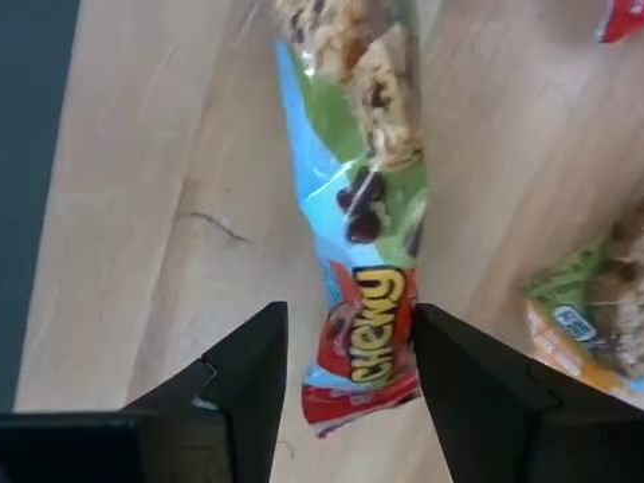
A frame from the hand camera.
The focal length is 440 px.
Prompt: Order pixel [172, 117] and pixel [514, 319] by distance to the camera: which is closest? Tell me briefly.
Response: pixel [172, 117]

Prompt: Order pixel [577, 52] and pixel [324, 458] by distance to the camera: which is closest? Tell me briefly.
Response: pixel [577, 52]

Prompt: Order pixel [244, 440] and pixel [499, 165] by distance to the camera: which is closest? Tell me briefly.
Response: pixel [244, 440]

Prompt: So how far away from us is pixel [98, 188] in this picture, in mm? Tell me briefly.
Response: 108 mm from the camera.

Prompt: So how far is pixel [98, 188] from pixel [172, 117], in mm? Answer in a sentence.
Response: I'd say 27 mm.

